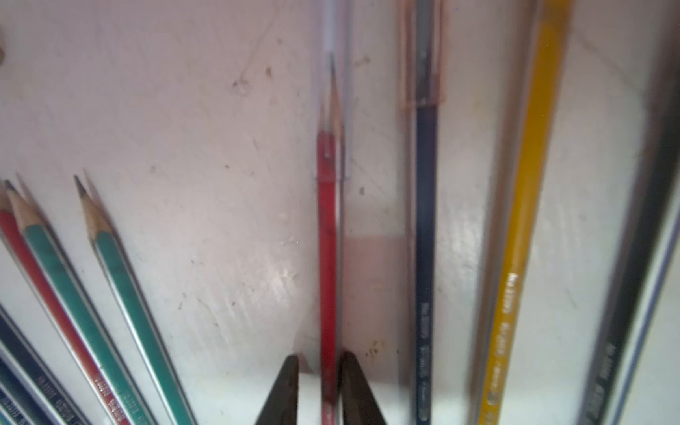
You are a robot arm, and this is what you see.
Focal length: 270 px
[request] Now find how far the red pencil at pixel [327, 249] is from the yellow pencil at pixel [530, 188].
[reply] 2.2 inches
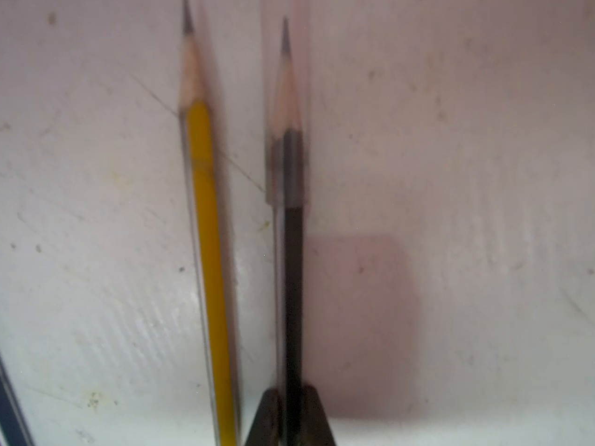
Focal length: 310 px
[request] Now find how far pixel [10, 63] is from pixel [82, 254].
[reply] 1.8 inches
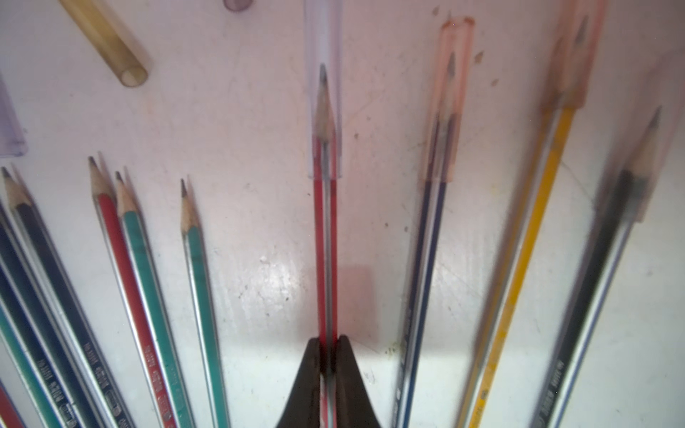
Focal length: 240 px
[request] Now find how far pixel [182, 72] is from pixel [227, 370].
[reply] 5.1 inches
